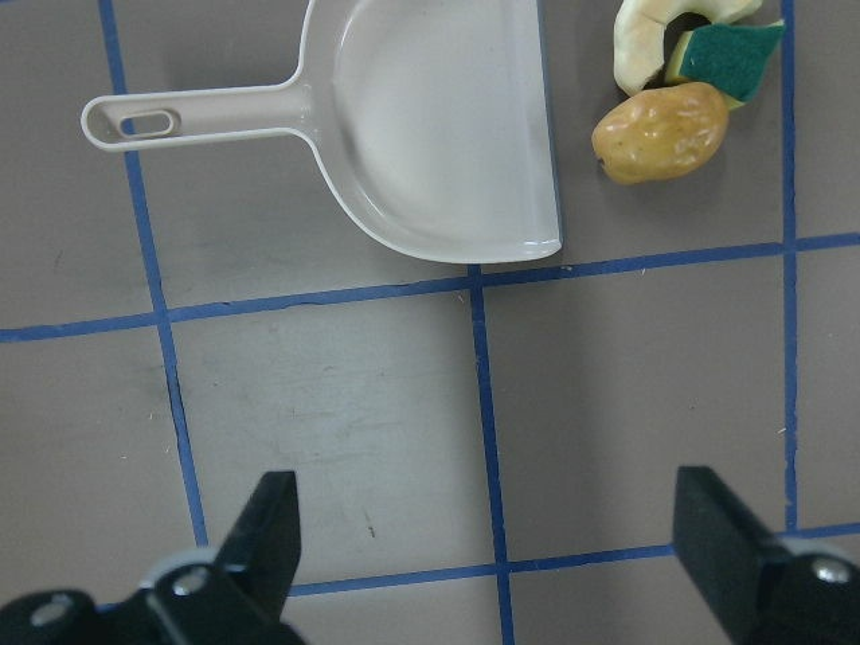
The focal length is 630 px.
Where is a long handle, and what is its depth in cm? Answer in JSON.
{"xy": [198, 120], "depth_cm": 37.9}
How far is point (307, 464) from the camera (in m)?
0.494
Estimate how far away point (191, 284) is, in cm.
46.9
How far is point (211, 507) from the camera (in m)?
0.499
